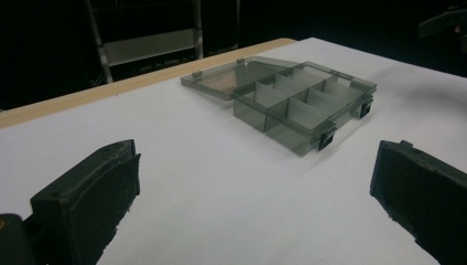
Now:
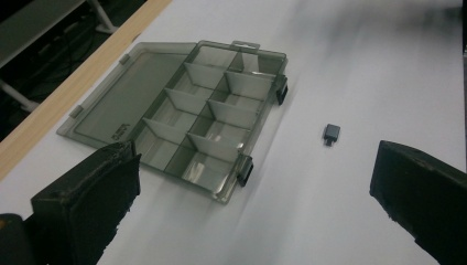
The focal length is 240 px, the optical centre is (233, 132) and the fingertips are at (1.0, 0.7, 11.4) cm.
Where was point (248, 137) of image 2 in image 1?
[338, 112]
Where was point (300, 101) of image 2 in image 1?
[377, 122]
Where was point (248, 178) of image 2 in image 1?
[325, 147]
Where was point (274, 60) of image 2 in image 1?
[364, 87]
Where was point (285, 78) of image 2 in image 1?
[371, 99]
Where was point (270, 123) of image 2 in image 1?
[349, 126]
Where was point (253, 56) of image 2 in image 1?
[347, 81]
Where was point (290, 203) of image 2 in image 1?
[358, 175]
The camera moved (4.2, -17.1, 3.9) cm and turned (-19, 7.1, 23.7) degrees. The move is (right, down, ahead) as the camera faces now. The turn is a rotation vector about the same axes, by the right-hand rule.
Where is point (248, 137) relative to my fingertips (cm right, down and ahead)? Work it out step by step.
Same point in image 1: (338, 112)
Lens distortion: small
With the camera's turn undone = (338, 112) rotated by (19, -7.1, -23.7) degrees = (280, -8)
Shift in y = -8 - 137 = -145 px
Pixels from centre = -8 - 132 = -140 px
Depth = (focal length · move down - pixels from centre · move ahead) / shift = (240 · (-17.1) - (-140) · 3.9) / (-145) = (-4104 - (-546)) / (-145) = -3558 / (-145) = 24.5 cm
Right of the camera = (x - centre x) · depth / focal length = (248 - 233) · 24.5 / 240 = 1.5 cm
Down from the camera = (y - centre y) · depth / focal length = (137 - 132) · 24.5 / 240 = 0.5 cm
Offset = (right, down, depth) - fingertips = (1.5, 0.5, 24.5) - (1.0, 0.7, 11.4) = (0.5, -0.2, 13.1) cm
Would closing now pinch that exact spot? no
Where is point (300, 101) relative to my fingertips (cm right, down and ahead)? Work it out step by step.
Same point in image 1: (377, 122)
Lens distortion: small
With the camera's turn undone = (377, 122) rotated by (19, -7.1, -23.7) degrees = (320, -12)
Shift in y = -12 - 101 = -113 px
Pixels from centre = -12 - 132 = -144 px
Depth = (focal length · move down - pixels from centre · move ahead) / shift = (240 · (-17.1) - (-144) · 3.9) / (-113) = (-4104 - (-561.6)) / (-113) = -3542.4 / (-113) = 31.3 cm
Right of the camera = (x - centre x) · depth / focal length = (300 - 233) · 31.3 / 240 = 8.7 cm
Down from the camera = (y - centre y) · depth / focal length = (101 - 132) · 31.3 / 240 = -4.0 cm
Offset = (right, down, depth) - fingertips = (8.7, -4.0, 31.3) - (1.0, 0.7, 11.4) = (7.7, -4.7, 19.9) cm
Would closing now pinch that exact spot? no
